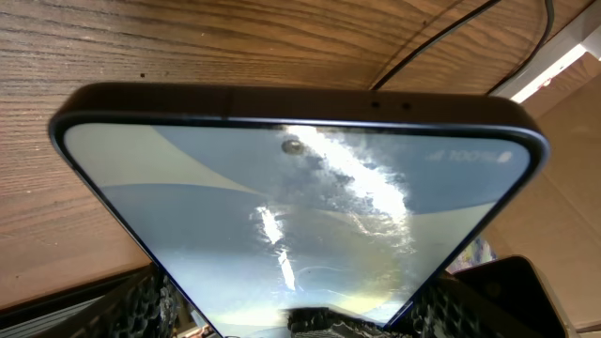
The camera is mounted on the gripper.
### Depth to the spot at pixel x=242, y=159, please. Answer in cm. Roughly is fine.
approx. 5 cm

### I want to know how far the spot at pixel x=60, y=310 is from the camera. Answer in cm. Roughly is fine.
approx. 33 cm

### Checking: how far is the spot at pixel x=74, y=77 from my camera right now, in cm? Roughly is fine.
approx. 14 cm

### Compute the depth of the spot at pixel x=250, y=313 in camera coordinates. Answer in cm. Roughly is fine.
approx. 10 cm

